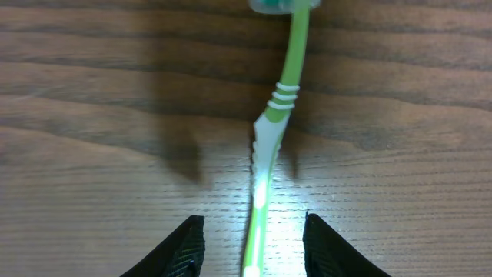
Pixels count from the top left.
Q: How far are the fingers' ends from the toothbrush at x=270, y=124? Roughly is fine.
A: 4 centimeters.
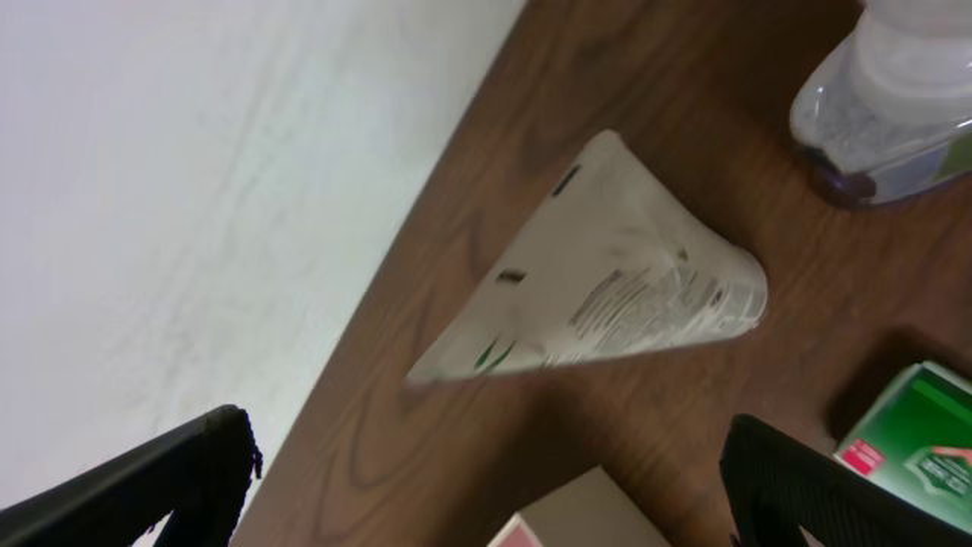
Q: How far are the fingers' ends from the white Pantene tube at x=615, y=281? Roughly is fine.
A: 6 centimeters.
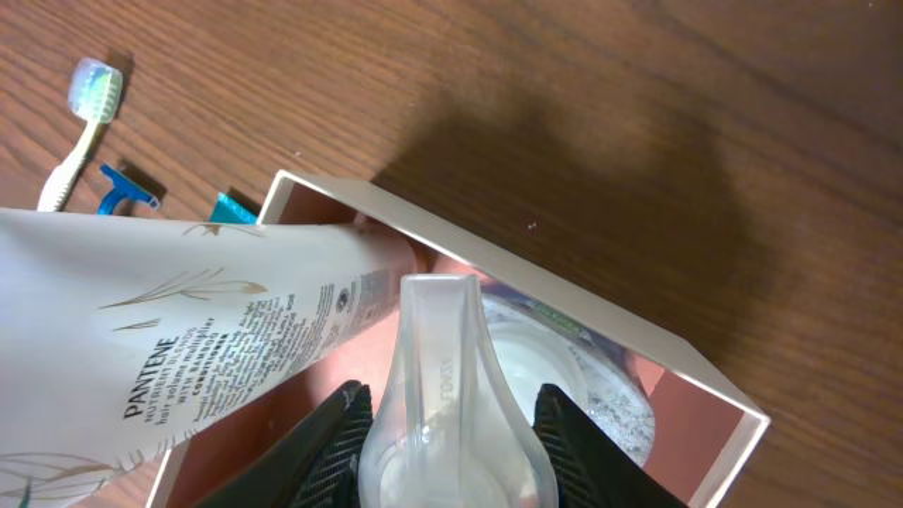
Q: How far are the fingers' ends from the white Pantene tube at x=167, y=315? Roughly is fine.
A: 6 centimeters.
